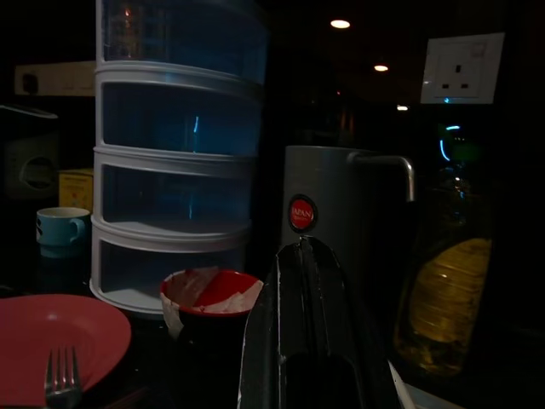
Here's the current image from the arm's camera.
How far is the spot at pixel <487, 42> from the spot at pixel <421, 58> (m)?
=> 0.073 meters
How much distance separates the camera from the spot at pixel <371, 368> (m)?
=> 0.064 meters
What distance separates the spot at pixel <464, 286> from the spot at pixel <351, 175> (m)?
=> 0.185 meters
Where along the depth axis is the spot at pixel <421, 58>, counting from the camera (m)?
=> 0.458 meters
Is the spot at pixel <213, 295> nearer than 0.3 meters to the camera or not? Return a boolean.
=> false
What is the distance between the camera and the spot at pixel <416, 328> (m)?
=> 0.433 meters
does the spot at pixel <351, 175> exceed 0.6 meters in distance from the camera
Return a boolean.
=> false
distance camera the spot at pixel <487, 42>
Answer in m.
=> 0.423 meters
